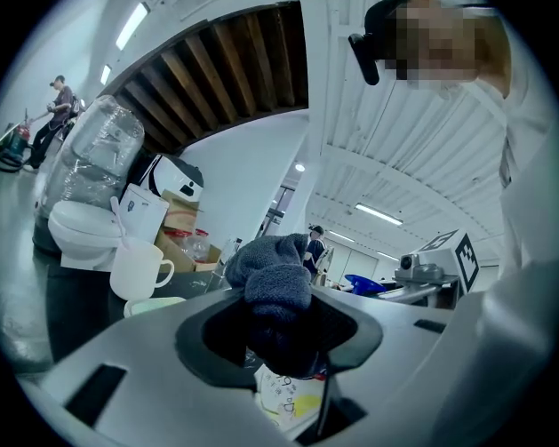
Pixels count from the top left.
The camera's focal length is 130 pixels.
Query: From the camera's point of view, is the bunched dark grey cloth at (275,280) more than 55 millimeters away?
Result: Yes.
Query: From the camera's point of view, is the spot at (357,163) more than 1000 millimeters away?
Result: Yes.
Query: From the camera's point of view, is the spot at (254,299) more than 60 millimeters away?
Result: Yes.
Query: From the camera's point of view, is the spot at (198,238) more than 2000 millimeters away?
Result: No.
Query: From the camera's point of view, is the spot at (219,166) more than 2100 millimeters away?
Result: No.
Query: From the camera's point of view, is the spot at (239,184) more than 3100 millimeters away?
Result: No.
